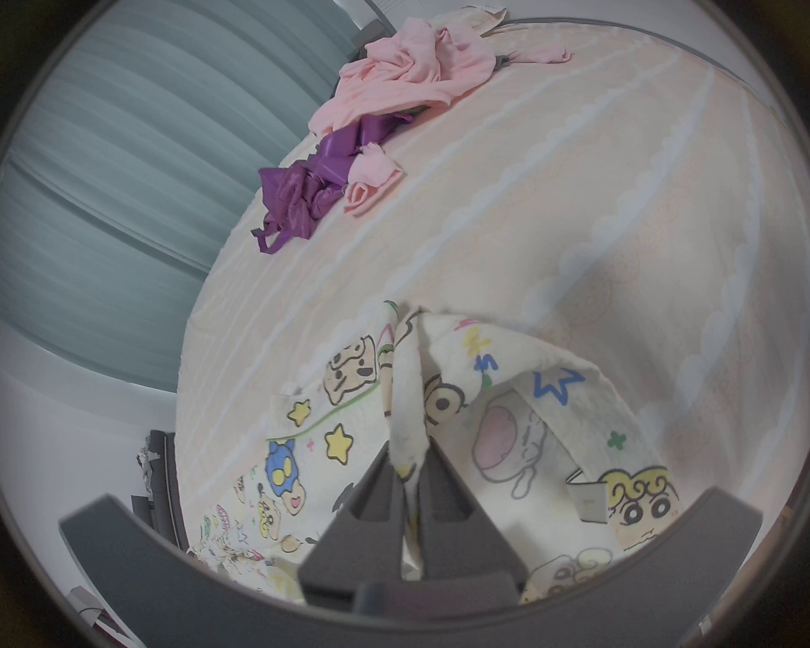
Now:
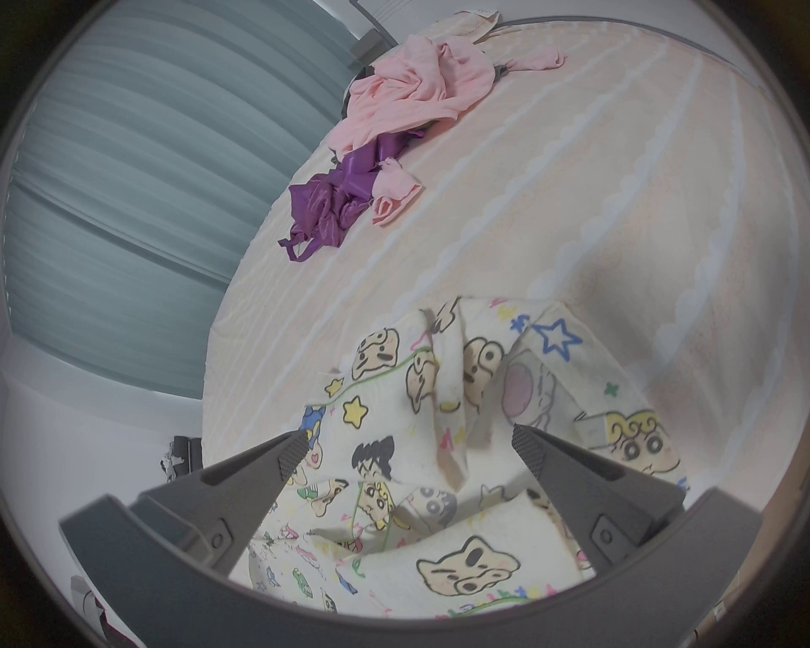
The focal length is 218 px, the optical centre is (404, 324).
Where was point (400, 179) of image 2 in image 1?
[379, 163]
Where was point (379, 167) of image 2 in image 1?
[359, 151]
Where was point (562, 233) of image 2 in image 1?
[568, 232]
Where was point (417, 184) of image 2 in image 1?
[397, 169]
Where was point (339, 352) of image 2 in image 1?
[297, 360]
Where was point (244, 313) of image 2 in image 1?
[217, 306]
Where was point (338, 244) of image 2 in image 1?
[308, 236]
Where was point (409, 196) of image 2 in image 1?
[387, 183]
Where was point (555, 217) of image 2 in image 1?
[560, 211]
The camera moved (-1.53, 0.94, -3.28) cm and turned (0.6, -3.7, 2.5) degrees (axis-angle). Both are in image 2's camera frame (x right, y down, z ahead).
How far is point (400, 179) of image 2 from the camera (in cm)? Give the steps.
Same point in image 1: (379, 163)
Lens distortion: too large to triangulate
Estimated depth ~ 22.7 cm
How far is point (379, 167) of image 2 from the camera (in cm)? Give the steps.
Same point in image 1: (359, 151)
Lens distortion: too large to triangulate
Estimated depth ~ 28.2 cm
